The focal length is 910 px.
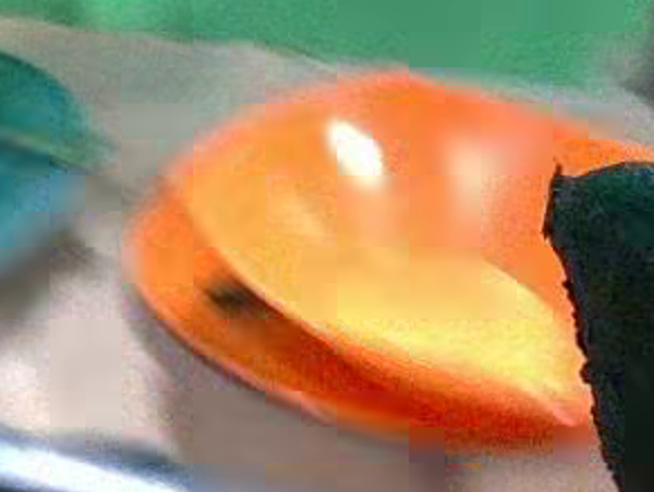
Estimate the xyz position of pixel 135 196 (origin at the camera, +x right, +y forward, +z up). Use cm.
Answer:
(-8.3, 38.5, 2.1)

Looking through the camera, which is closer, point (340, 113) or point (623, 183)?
point (623, 183)

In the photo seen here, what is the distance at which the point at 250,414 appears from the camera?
0.986 feet

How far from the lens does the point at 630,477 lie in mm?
93

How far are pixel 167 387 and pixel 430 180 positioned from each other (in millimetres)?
136

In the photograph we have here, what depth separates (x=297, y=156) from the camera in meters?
0.353

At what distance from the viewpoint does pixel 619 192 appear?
0.304ft

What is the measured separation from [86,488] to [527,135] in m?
0.209

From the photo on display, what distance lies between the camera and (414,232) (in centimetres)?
36.6

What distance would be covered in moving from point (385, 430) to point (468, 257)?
9.0cm

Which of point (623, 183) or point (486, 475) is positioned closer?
point (623, 183)

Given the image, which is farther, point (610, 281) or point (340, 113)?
point (340, 113)

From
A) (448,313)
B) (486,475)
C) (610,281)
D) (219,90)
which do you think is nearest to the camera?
(610,281)

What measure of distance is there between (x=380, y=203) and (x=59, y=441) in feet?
0.507

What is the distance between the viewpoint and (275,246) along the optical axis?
315mm

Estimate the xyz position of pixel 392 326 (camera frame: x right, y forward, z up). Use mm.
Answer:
(21, 325, -27)

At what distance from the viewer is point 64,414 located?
29.0 centimetres

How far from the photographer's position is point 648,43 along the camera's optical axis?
52.4cm

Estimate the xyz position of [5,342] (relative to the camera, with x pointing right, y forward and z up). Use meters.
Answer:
(-0.111, 0.309, -0.034)

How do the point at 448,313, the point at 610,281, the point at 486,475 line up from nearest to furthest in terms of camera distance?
the point at 610,281, the point at 486,475, the point at 448,313

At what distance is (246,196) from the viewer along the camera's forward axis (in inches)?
12.61

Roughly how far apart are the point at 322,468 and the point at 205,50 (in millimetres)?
301
